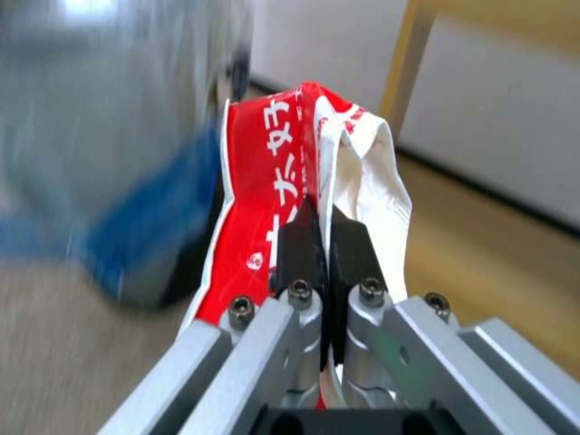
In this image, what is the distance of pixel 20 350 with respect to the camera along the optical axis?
16.29 inches

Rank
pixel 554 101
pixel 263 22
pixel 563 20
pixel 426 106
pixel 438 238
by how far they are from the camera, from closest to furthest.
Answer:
pixel 563 20, pixel 438 238, pixel 554 101, pixel 426 106, pixel 263 22

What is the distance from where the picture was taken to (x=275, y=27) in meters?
1.32

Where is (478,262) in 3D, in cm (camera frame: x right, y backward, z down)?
(39.6, -61.5, 7.1)

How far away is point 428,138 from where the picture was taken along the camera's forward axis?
112.7 centimetres

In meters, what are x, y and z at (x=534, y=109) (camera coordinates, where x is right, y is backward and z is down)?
(0.769, -0.920, -0.258)

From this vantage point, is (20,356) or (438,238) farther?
(438,238)

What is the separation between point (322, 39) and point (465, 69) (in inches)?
21.64

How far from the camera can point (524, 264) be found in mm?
641

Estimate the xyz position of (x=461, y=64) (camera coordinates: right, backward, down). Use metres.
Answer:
(0.578, -0.989, -0.390)

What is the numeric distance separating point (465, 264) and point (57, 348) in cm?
72.6

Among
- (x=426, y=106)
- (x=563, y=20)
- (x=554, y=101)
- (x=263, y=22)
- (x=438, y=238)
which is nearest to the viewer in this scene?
(x=563, y=20)

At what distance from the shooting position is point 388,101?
52.8cm

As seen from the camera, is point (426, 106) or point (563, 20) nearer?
point (563, 20)

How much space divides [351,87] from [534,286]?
847 millimetres

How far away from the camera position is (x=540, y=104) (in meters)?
0.91

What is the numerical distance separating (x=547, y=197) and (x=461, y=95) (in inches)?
14.88

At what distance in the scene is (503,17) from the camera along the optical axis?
0.39m

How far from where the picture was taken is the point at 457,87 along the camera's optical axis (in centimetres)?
101.6

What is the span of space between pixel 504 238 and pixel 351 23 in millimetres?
798

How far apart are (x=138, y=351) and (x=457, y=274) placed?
0.58 meters

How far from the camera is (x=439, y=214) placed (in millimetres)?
704

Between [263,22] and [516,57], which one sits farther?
[263,22]
